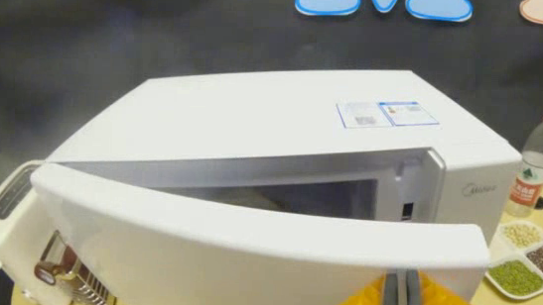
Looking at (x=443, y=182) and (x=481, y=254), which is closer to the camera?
(x=481, y=254)

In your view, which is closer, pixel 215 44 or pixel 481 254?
pixel 481 254

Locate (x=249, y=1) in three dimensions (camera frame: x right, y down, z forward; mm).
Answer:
(-61, -297, 512)

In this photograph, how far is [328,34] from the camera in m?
0.543

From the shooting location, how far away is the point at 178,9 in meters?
0.505

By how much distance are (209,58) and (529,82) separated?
70.1cm

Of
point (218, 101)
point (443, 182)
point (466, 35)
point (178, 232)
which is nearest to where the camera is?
point (178, 232)

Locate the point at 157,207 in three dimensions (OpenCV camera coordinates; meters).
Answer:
(-0.062, 0.032, 0.158)

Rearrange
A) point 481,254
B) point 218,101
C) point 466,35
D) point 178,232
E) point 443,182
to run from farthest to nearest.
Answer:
point 466,35 > point 218,101 > point 443,182 > point 178,232 > point 481,254

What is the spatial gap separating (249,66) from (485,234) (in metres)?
0.481

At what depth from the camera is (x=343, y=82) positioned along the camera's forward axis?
395 mm

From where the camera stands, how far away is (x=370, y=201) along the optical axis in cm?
27.0

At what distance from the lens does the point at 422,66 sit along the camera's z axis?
1.845 feet

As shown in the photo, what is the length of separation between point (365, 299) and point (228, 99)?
0.288 meters

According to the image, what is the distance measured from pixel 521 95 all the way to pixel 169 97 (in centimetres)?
71.9

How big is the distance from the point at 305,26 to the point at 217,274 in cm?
51.1

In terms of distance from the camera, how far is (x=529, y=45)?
1.648ft

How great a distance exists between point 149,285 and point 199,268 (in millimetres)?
67

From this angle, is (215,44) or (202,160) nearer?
(202,160)

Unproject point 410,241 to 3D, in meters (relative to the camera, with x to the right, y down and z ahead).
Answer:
(0.059, 0.046, 0.127)

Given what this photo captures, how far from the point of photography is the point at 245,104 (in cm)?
33.4

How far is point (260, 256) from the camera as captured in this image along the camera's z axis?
135 mm

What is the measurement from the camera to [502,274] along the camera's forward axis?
0.335 metres
